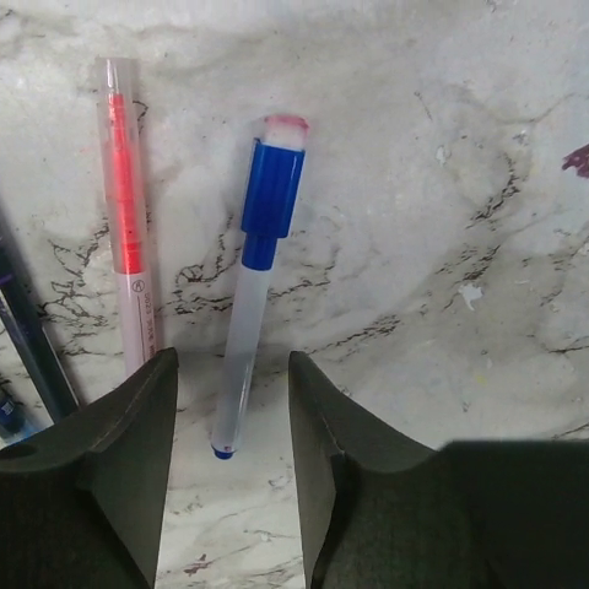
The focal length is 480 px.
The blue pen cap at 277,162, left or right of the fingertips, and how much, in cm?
1.2 cm right
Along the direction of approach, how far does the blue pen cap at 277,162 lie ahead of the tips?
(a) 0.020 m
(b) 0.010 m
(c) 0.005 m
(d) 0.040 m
(a) 0.020 m
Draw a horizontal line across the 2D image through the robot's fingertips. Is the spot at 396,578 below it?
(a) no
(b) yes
(b) yes
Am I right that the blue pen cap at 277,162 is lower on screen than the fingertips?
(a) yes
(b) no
(b) no
